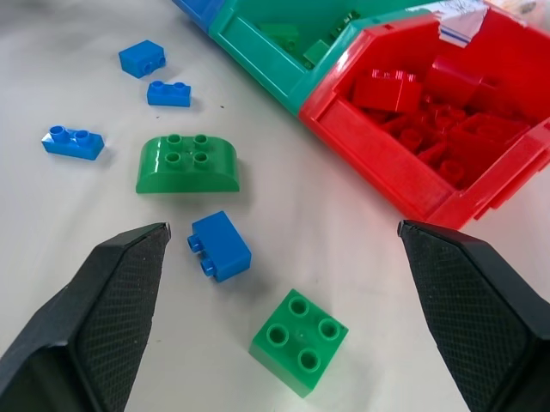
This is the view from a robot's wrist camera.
Estimate depth: the square green block at (299, 341). I need it in centimeters.
14.7 cm
The surface at (321, 366) or the surface at (249, 268): which one is farther away from the camera?
The surface at (249, 268)
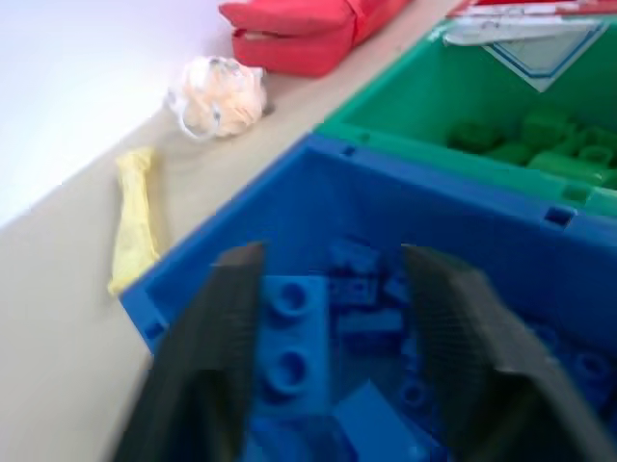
Estimate depth: the surface at (375, 243). I need it in centimeters.
20.7 cm
The small blue studded plastic brick at (291, 359) or the surface at (165, 320): which one is farther away from the camera?
The surface at (165, 320)
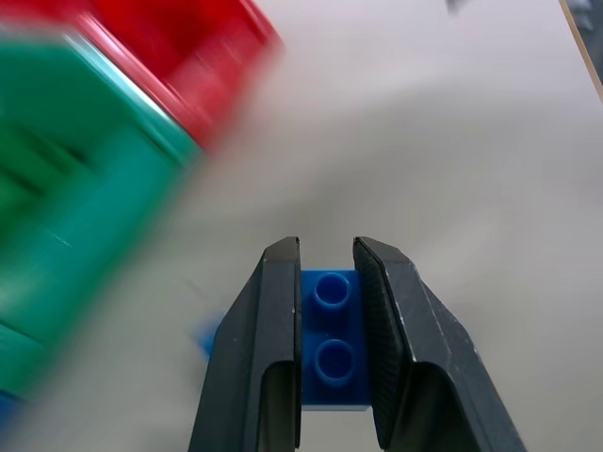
Estimate depth: the surface at (143, 189). I need it in centimeters.
17.7 cm
The surface at (121, 51) or the small blue block at (333, 330): which one is farther away from the camera?
The surface at (121, 51)
